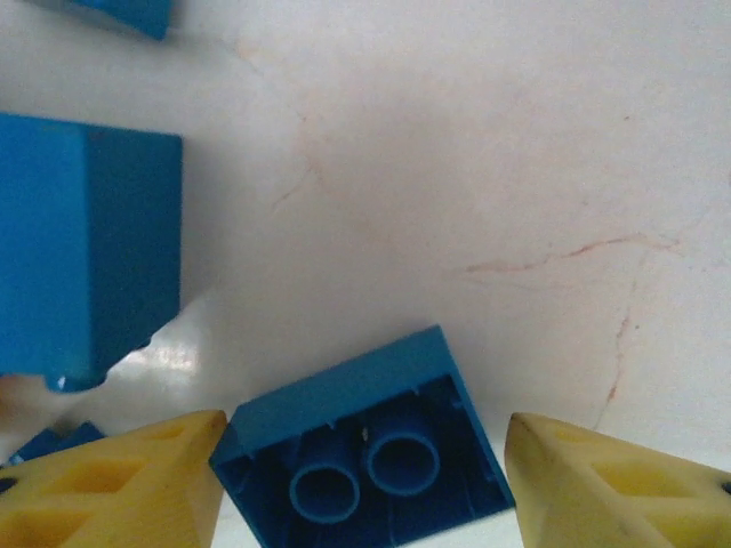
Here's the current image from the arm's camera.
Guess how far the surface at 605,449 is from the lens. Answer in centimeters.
7.4cm
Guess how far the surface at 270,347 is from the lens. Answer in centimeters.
9.9cm
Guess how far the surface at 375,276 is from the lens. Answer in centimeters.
9.5cm
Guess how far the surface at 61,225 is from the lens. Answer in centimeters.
6.2cm
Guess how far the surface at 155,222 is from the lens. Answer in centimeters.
8.1cm
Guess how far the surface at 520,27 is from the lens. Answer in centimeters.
8.2cm
